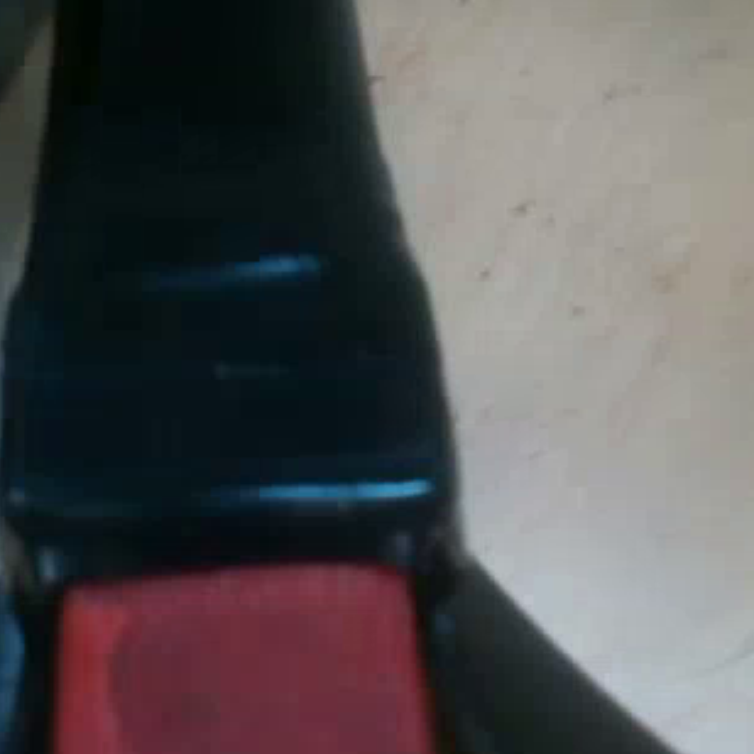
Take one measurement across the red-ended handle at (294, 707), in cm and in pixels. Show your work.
Physical size: about 2.1 cm
Opposite edges: (57, 707), (429, 707)
Apparent size = 429 - 57 = 372 px
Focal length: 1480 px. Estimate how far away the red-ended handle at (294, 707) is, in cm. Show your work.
Depth = focal length * physical size / apparent size = 1480 * 2.1 / 372 = 8.4 cm
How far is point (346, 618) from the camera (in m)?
0.084
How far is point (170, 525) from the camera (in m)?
0.083
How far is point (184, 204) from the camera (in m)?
0.093
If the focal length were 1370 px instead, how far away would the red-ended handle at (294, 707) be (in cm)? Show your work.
Depth = focal length * physical size / apparent size = 1370 * 2.1 / 372 = 7.7 cm
